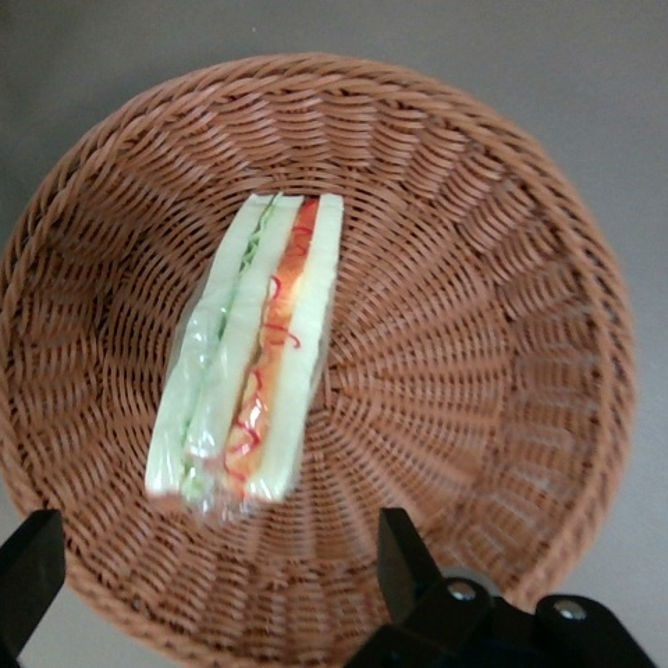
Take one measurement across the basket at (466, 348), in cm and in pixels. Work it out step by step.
Actual size ≈ 27.3 cm
Edge pixels: (215, 66), (386, 615)
Size in pixels = √((386 - 215)² + (615 - 66)²) = 575 px
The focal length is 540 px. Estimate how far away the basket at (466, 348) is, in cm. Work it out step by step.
Distance from the camera = focal length · actual size / size in pixels = 540 · 27.3 / 575 = 25.6 cm
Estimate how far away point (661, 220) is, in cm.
27.0
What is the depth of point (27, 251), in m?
0.239
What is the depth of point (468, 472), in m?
0.281
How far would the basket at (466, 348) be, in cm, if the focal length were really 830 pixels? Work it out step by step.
Distance from the camera = focal length · actual size / size in pixels = 830 · 27.3 / 575 = 39.4 cm
